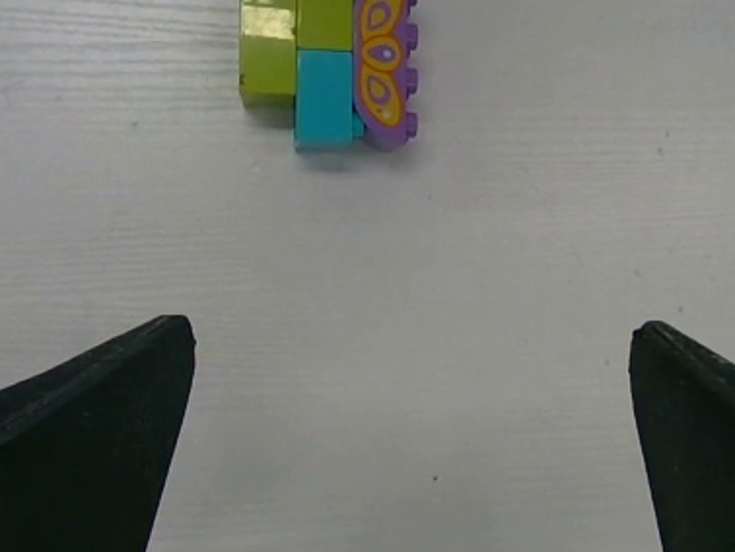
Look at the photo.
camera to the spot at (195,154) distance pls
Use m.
around 0.286 metres
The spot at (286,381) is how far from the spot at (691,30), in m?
around 0.220 metres
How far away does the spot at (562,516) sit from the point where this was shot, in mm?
around 312 millimetres
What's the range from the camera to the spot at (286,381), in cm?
around 29.5 centimetres
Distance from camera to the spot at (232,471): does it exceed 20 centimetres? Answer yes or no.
yes
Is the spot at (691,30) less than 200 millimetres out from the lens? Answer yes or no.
no
